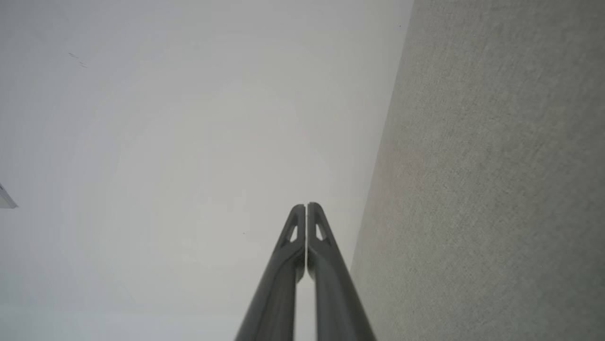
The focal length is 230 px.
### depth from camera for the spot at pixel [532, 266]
12.9 cm

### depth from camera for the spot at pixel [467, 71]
18.4 cm

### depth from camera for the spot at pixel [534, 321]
12.7 cm

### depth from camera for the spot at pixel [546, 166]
12.2 cm

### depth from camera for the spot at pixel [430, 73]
23.9 cm

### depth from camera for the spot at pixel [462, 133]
18.7 cm

